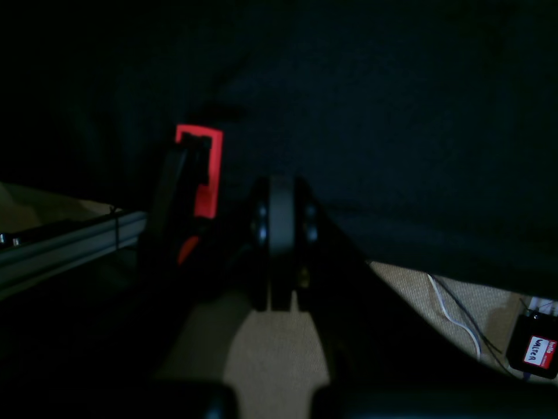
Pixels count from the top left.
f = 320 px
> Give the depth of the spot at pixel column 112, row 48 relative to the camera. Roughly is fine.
Approx. 22 centimetres.
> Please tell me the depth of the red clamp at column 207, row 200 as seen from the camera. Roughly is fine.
Approx. 20 centimetres.
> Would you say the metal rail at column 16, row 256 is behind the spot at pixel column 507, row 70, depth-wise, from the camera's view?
Yes.
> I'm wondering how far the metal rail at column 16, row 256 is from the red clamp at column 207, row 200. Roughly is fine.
Approx. 45 centimetres.
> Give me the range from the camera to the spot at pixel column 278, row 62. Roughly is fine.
Approx. 17 centimetres.
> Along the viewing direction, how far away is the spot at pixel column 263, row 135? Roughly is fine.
Approx. 19 centimetres.
